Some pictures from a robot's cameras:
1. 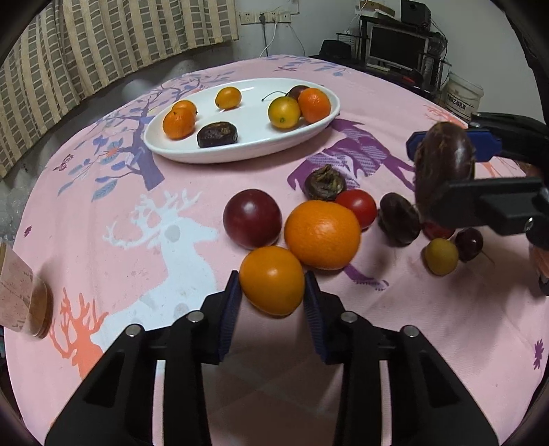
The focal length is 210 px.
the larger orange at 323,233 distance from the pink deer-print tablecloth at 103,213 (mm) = 221
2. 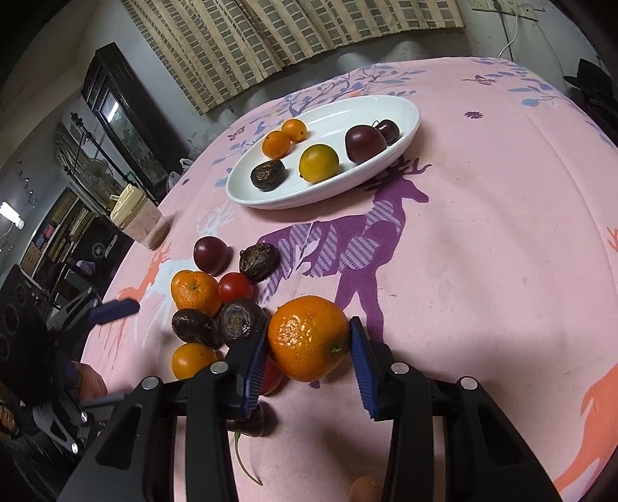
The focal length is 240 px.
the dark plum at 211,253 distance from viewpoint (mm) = 223
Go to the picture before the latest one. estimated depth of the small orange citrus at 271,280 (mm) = 98
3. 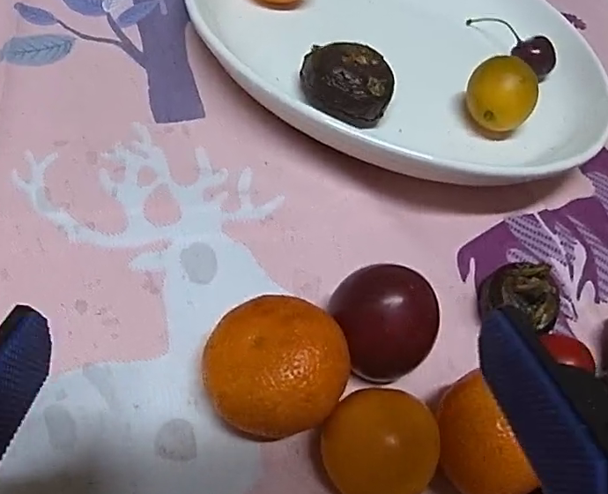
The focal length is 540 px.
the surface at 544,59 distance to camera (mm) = 294
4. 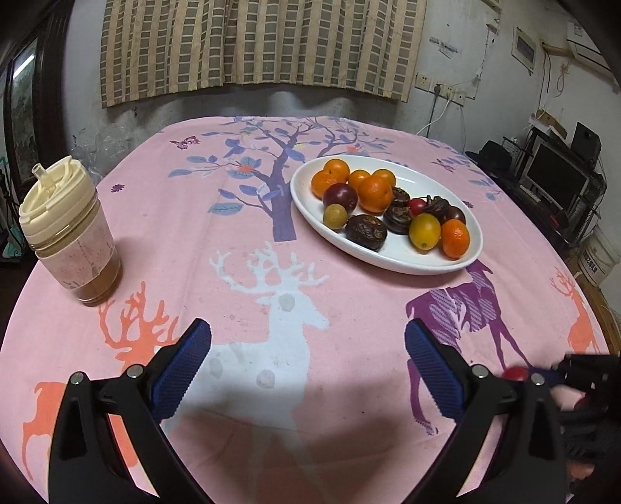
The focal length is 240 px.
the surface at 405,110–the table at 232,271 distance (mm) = 1183
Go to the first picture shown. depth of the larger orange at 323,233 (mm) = 108
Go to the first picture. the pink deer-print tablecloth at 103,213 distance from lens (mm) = 176
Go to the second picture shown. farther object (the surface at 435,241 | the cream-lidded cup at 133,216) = cream-lidded cup at 133,216
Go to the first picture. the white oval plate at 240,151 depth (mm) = 166
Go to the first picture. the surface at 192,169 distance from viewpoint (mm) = 199
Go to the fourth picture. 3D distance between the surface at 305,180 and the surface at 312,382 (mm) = 241
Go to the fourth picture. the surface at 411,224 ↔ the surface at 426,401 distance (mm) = 179
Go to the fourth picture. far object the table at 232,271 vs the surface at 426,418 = table at 232,271
